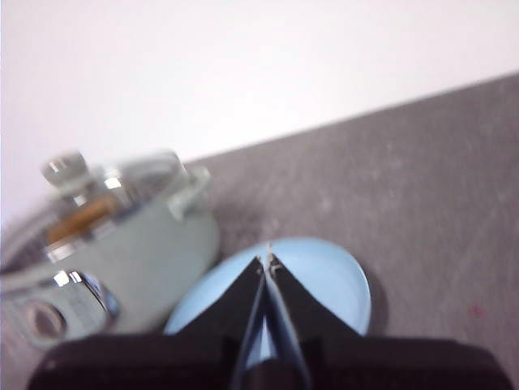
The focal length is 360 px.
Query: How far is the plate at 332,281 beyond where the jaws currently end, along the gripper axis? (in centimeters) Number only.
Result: 18.9
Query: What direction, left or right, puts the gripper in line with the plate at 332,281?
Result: right
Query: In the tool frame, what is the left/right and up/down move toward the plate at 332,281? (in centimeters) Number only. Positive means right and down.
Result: (6.6, 13.8)
